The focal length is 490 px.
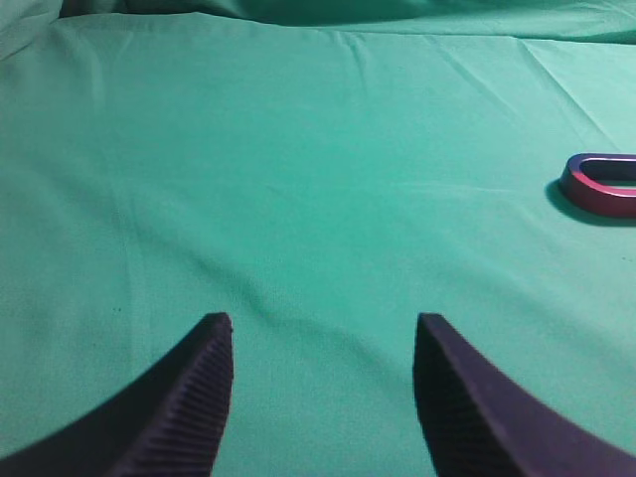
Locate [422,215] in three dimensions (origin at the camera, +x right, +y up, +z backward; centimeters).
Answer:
(6.9, 0.5, -32.1)

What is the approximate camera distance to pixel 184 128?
0.390 metres

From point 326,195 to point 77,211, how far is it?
0.518ft

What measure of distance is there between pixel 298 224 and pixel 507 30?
437mm

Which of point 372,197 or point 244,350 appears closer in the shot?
point 244,350

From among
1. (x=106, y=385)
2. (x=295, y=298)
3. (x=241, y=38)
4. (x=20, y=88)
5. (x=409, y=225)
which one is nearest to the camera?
(x=106, y=385)

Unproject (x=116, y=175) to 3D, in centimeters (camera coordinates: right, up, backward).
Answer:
(-13.8, 3.2, -33.6)

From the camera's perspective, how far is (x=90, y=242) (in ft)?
0.934

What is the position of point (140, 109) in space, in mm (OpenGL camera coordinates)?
(-147, 93, -407)

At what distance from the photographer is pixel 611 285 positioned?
0.280 metres

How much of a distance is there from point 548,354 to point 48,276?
0.260 m

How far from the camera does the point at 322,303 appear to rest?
0.259 metres

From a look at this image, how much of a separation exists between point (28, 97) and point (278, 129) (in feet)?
0.695

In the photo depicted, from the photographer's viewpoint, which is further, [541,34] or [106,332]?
[541,34]

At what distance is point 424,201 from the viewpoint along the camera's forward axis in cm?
33.2

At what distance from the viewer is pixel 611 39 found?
0.598 m

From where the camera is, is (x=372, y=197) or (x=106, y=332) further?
(x=372, y=197)

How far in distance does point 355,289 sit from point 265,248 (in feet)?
0.196

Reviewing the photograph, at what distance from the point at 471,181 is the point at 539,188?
4.7cm

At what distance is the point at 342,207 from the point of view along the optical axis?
1.062ft

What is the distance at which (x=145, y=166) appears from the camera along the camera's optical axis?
1.137 ft

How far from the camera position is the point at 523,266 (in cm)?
28.8

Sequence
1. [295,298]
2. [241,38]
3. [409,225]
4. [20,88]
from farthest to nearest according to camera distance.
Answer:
[241,38]
[20,88]
[409,225]
[295,298]
